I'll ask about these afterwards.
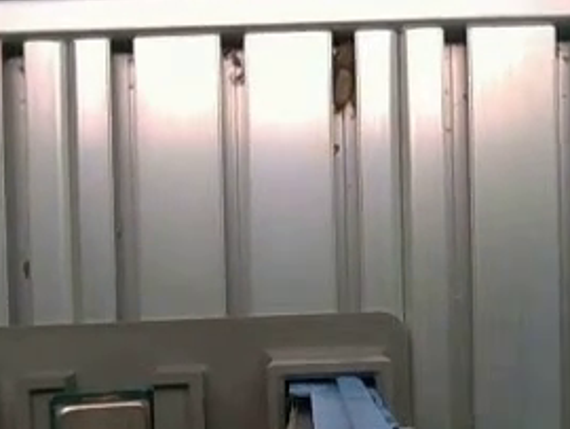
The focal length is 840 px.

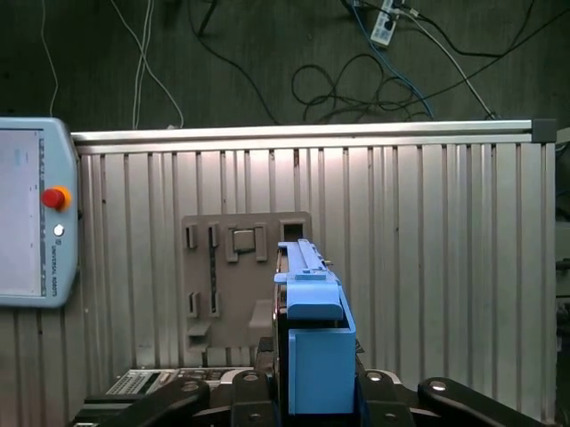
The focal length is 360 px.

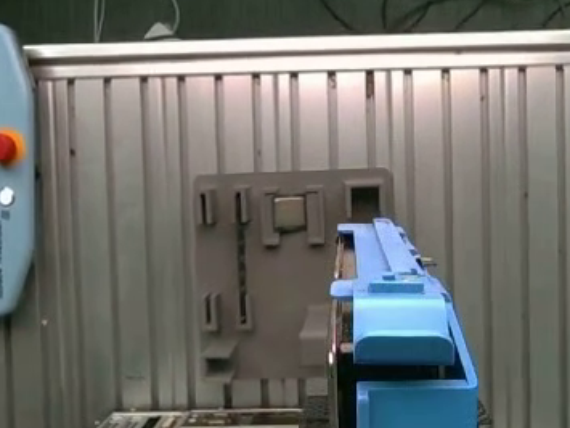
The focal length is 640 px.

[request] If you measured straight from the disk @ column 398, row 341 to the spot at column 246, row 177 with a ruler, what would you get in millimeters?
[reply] 574
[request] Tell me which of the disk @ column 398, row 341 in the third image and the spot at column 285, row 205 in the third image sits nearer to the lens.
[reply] disk @ column 398, row 341 in the third image
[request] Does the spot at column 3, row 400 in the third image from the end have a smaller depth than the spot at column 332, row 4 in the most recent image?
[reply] Yes.
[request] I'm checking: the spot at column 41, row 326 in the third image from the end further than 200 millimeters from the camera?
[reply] Yes.
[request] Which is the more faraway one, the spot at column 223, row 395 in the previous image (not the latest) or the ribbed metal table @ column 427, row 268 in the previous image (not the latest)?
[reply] ribbed metal table @ column 427, row 268 in the previous image (not the latest)
